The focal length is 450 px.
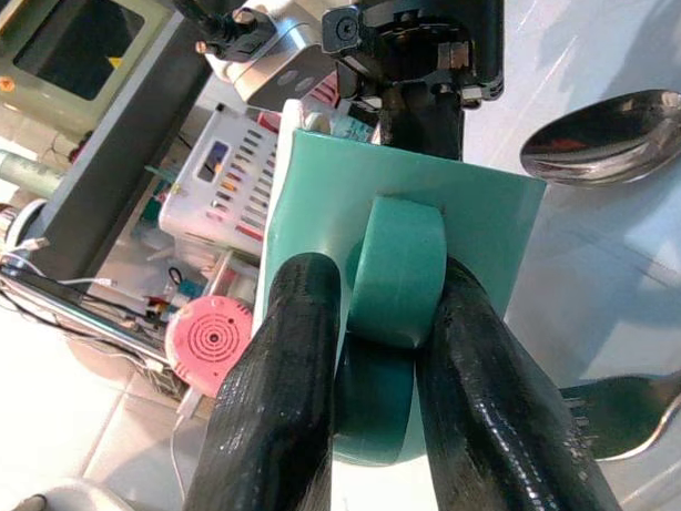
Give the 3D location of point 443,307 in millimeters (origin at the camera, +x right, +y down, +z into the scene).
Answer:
(17, 9, 75)

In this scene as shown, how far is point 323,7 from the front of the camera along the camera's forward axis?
16.5 centimetres

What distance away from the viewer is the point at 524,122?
0.25m

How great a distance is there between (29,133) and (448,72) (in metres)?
0.91

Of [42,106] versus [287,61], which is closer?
[287,61]

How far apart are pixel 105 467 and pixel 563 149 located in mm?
1006

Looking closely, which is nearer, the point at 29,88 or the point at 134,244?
the point at 29,88

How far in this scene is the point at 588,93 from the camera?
20.3 centimetres

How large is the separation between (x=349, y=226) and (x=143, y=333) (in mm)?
623

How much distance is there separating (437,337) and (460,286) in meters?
0.01

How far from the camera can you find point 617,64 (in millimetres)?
192

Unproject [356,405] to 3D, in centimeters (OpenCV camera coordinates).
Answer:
(0.3, 2.7, 7.9)

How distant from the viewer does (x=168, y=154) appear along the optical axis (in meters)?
1.00

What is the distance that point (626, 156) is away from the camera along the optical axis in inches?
6.04

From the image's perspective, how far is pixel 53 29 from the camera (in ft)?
2.47

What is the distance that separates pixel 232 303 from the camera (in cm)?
66.3

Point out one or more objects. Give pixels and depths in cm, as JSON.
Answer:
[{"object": "teal loop handle", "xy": [394, 268], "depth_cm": 7.7}]

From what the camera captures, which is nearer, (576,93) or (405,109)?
(405,109)
